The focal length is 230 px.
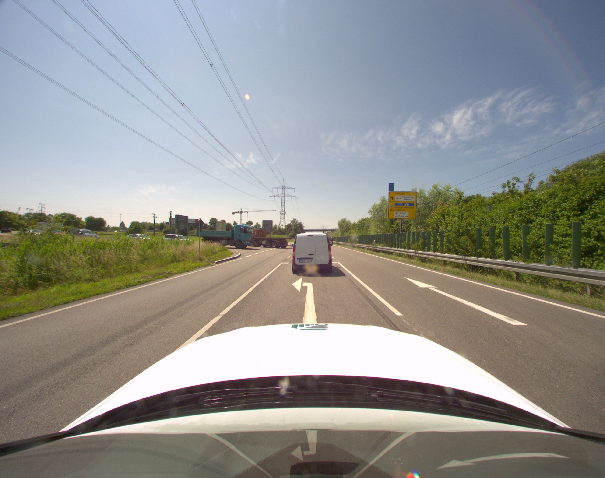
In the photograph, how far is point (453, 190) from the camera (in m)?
21.2

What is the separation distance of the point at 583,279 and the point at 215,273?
11821mm

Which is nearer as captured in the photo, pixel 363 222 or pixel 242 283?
pixel 242 283

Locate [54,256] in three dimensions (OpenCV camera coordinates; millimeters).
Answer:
(-9121, 655, 8172)

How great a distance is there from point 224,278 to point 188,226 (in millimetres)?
22756

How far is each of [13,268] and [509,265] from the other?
16.2 m

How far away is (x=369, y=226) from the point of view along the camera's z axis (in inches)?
1499

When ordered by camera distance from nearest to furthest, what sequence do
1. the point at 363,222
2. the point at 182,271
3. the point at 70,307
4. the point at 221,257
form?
the point at 70,307 → the point at 182,271 → the point at 221,257 → the point at 363,222

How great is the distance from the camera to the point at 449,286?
6.94 metres

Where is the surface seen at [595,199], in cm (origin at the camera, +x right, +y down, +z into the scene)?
(1024, -134, 804)

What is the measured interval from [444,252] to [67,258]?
16.6 m

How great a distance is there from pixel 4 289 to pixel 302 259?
28.7 feet

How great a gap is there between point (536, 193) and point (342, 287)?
1209 centimetres

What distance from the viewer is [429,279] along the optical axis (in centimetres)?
825

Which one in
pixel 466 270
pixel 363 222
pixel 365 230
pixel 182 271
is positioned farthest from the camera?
pixel 363 222

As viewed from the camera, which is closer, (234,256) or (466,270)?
(466,270)

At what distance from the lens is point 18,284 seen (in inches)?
257

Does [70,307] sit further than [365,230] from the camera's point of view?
No

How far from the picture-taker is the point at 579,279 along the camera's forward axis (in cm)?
557

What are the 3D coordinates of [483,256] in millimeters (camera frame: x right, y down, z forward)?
(6895, 716, 8806)

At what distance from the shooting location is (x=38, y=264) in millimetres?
7627

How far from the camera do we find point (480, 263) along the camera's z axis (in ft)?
28.9

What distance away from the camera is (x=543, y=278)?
666 centimetres
